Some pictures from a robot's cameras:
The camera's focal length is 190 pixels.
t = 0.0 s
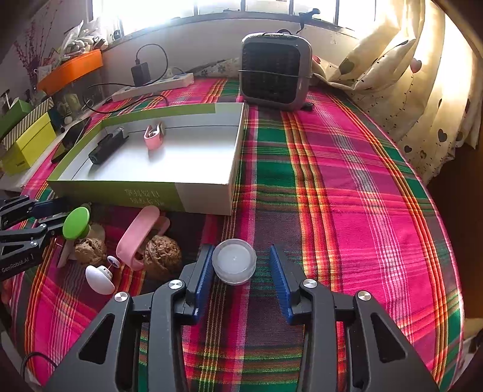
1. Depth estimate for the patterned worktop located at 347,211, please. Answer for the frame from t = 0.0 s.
0.149m
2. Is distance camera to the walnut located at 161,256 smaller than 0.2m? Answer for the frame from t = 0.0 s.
Yes
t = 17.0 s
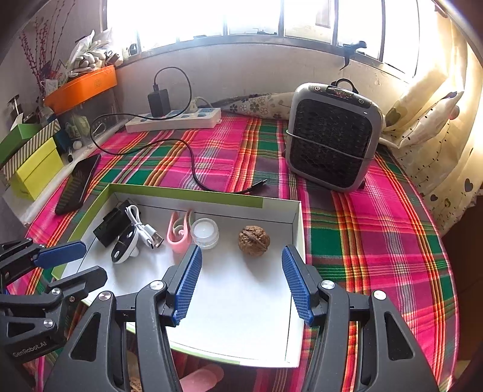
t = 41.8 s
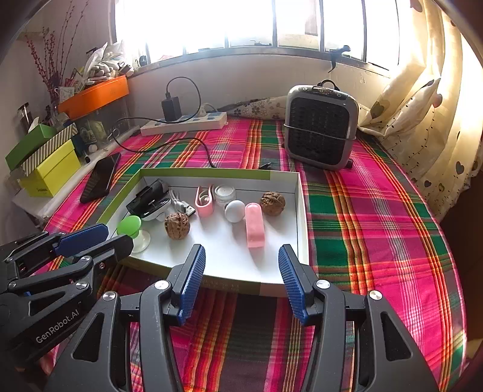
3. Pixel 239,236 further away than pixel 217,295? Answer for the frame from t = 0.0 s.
Yes
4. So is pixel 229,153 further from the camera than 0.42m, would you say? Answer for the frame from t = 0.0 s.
No
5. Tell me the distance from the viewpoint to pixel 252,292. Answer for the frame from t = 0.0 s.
0.110m
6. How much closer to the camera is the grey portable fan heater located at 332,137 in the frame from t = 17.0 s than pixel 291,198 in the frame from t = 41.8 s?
0.052m
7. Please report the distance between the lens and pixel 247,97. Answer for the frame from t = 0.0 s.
0.282m
